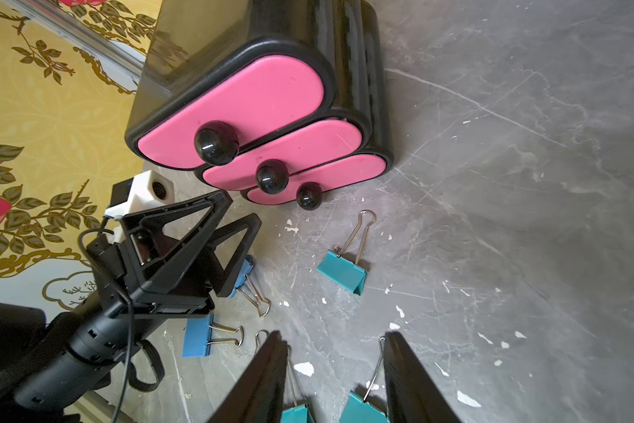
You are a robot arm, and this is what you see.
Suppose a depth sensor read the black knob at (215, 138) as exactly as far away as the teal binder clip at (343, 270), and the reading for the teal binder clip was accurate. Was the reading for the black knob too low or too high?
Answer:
too high
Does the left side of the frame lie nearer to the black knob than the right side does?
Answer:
yes
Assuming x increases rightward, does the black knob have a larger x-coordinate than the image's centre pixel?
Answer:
no
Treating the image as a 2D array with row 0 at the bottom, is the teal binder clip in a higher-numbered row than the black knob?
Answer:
no
